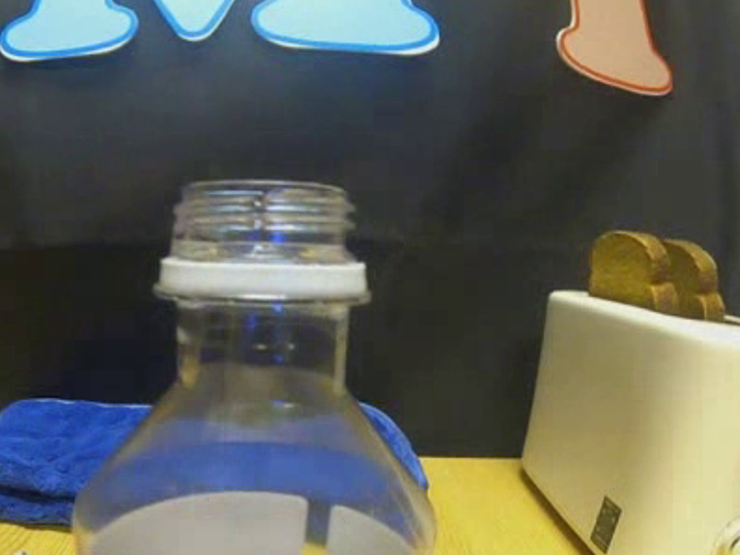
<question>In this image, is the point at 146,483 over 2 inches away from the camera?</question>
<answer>Yes.</answer>
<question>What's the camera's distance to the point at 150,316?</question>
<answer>15.2 inches.</answer>
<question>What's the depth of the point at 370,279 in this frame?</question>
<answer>16.5 inches.</answer>
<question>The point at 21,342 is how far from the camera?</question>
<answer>14.6 inches.</answer>
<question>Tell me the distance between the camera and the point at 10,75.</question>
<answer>13.9 inches.</answer>
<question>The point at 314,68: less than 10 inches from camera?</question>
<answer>No.</answer>
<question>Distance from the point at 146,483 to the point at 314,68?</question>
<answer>15.0 inches.</answer>
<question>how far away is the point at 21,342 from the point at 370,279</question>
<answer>10.1 inches.</answer>
